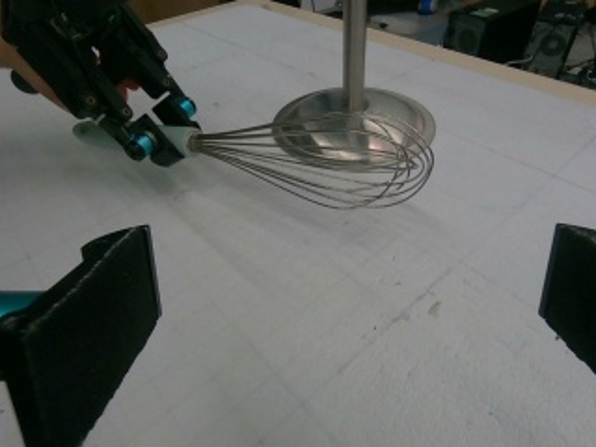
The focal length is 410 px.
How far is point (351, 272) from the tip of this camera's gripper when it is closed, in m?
0.13

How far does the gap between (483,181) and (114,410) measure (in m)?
0.28

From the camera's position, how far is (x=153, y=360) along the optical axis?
0.21 meters

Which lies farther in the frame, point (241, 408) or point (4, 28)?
point (4, 28)

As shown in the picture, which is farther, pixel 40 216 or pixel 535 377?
pixel 40 216

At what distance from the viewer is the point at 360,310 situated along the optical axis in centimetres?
22.3

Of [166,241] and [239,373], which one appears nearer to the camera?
[239,373]

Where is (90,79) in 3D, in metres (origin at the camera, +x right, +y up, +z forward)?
(-0.130, 0.090, 0.254)

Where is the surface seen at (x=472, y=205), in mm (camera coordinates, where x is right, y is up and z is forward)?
(122, 12, 280)

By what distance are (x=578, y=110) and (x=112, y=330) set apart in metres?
0.43

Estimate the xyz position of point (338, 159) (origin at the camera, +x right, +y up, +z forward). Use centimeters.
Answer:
(3.2, 5.2, 32.5)

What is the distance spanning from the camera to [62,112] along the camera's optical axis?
1.417ft

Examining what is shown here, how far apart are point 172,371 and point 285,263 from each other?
3.50 inches

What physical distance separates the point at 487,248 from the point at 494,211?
0.04 m

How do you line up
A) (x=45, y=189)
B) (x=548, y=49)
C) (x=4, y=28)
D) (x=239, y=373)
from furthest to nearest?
(x=548, y=49) → (x=45, y=189) → (x=4, y=28) → (x=239, y=373)

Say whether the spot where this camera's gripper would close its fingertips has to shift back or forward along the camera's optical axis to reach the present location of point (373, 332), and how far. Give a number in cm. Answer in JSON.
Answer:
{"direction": "forward", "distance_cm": 10.0}

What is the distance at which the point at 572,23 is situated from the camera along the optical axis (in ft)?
4.62

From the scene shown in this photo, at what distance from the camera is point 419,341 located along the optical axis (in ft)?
0.68

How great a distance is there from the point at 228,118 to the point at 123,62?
122mm

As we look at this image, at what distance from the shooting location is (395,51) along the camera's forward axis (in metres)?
0.50

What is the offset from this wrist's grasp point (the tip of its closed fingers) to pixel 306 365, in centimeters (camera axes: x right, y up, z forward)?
(-0.7, -6.4, 8.9)

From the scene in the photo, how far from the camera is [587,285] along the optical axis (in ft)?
0.26

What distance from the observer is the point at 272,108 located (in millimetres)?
407

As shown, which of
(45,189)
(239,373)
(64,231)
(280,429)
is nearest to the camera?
(280,429)

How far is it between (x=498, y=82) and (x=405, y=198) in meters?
0.23

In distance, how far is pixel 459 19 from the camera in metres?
1.53

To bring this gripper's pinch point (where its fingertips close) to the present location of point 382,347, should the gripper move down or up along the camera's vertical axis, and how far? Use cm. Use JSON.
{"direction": "down", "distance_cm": 5.7}
